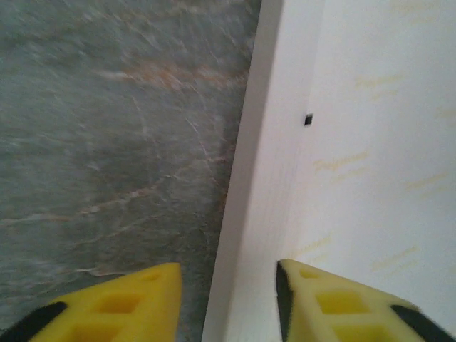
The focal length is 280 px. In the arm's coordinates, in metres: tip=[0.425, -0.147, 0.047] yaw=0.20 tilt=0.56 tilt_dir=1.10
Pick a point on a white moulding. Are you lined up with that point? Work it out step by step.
White moulding: at (249, 214)
Where the gripper would land: (201, 248)
Offset right in the picture ≈ 0.012 m
Offset up in the picture ≈ 0.018 m
Picture right, in the arm's axes = (cos(yaw), sin(yaw)) = (cos(0.20), sin(0.20)) = (0.980, 0.199)
Picture up, in the arm's axes = (-sin(yaw), cos(yaw)) = (-0.199, 0.980)
Move = offset right × picture right + offset up × picture up = 0.012 × (0.980, 0.199) + 0.018 × (-0.199, 0.980) = (0.008, 0.020) m
New position = tip + move = (0.425, -0.147) + (0.008, 0.020) = (0.433, -0.127) m
Distance to move = √(0.008² + 0.020²) = 0.022 m
Lined up (within 0.02 m)? 0.022 ≥ 0.02, so no
